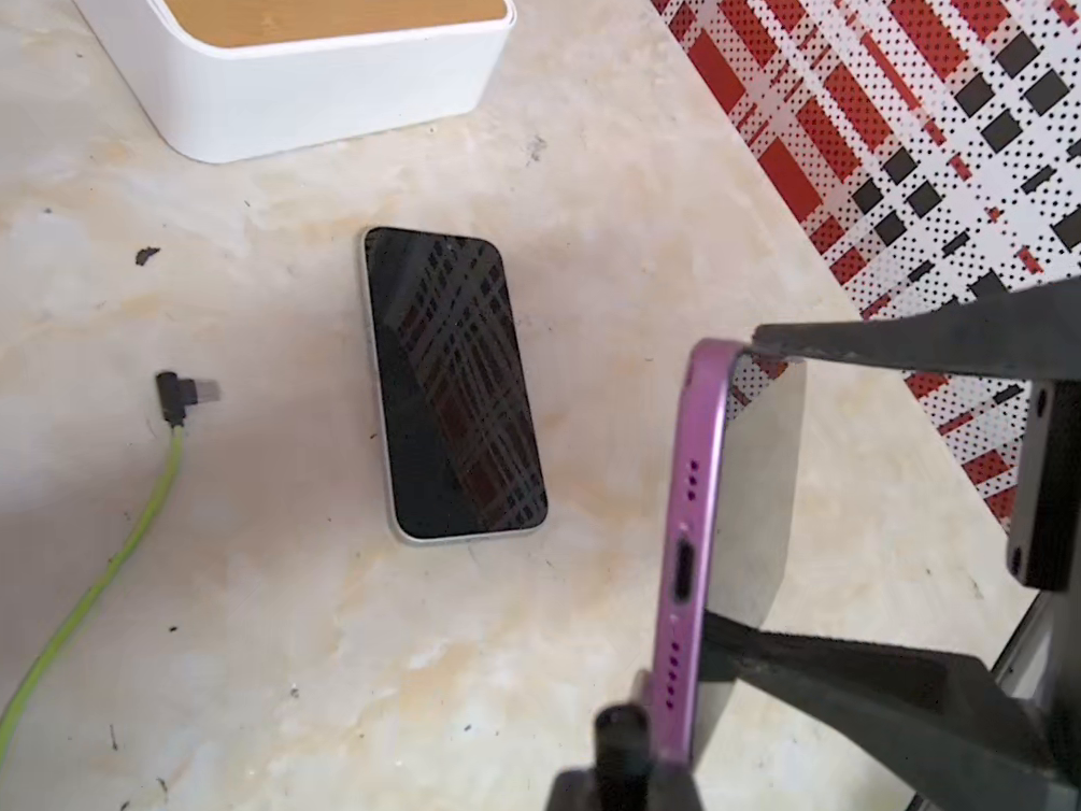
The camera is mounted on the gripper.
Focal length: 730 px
1. What depth does the camera see the phone at (466,482) at? Round it.
32cm.
2. What depth does the camera see the white box at (236,101) at? Round it.
31cm.
3. What is the length of the phone at (466,482) at its widest or tallest, whichever is longer? Round it.
14cm.
